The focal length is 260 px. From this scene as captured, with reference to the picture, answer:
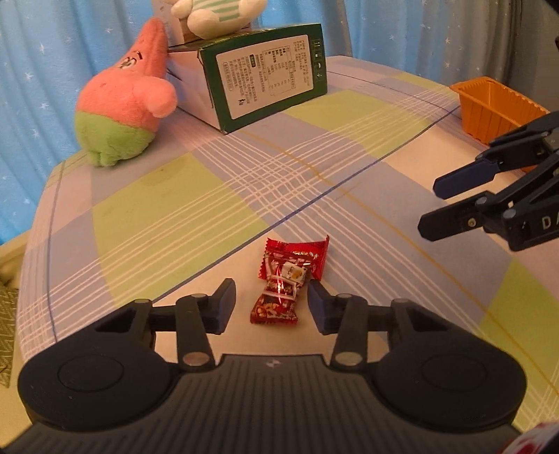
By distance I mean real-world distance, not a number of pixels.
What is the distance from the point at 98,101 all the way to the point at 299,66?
11.74 inches

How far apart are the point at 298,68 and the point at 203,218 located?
274 millimetres

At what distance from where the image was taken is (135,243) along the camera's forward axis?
0.23 m

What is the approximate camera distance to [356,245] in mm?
198

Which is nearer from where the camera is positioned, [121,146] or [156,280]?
[156,280]

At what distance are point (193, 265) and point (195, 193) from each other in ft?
0.29

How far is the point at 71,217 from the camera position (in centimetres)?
27.0

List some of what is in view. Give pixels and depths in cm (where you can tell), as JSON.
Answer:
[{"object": "green box", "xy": [269, 80], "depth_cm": 33.2}, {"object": "orange basket", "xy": [496, 104]}, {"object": "checked tablecloth", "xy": [168, 209], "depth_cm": 25.1}, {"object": "white bunny plush", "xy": [216, 17], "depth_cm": 25.3}, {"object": "snack", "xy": [285, 285], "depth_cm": 16.2}]

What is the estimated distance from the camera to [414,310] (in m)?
0.08

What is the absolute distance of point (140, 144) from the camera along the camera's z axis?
327 millimetres

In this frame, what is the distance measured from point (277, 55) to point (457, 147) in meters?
0.28

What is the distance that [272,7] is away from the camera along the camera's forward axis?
0.56 meters

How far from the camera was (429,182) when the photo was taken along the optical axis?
9.32 inches

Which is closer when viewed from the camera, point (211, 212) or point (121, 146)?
point (211, 212)

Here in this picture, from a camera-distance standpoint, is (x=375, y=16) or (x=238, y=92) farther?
(x=375, y=16)

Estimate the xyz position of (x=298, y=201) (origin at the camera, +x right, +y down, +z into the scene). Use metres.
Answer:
(0.024, -0.018, 0.237)

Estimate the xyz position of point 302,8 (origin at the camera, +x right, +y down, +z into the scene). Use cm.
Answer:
(8.5, -60.8, 55.9)

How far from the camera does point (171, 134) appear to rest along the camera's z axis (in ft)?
1.22
